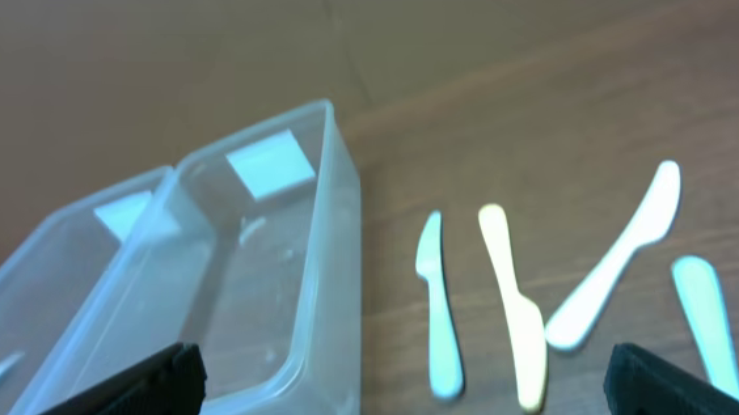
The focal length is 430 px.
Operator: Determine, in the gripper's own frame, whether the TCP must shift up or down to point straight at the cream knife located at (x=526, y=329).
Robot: To aim directly at the cream knife located at (x=526, y=329), the end effector must shift, in its own frame, down.
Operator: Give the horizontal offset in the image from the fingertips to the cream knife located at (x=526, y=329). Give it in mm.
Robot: That's 83 millimetres to the right.
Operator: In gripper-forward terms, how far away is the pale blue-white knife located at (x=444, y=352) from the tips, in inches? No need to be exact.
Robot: 6 inches from the fingertips.
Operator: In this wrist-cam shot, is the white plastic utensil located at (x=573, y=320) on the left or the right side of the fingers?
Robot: My answer: right.
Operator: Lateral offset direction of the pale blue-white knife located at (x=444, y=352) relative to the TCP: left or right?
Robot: Right.
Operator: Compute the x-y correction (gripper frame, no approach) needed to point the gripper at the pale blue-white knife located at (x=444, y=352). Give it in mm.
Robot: In the end effector's frame, pointing the fingers straight at the pale blue-white knife located at (x=444, y=352) calls for a shift of 31 millimetres to the right and 136 millimetres down.
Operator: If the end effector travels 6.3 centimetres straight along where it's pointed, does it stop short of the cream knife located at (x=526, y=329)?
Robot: yes
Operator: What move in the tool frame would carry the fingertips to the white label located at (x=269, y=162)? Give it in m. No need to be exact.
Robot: In the end effector's frame, the offset from the fingertips to the white label located at (x=269, y=162) is 0.15 metres to the left, 0.08 metres down and 0.38 metres forward.
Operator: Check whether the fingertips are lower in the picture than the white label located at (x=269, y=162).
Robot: Yes.
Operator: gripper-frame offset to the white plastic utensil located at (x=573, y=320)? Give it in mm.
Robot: It's 111 millimetres to the right, 104 millimetres down and 147 millimetres forward in the gripper's frame.
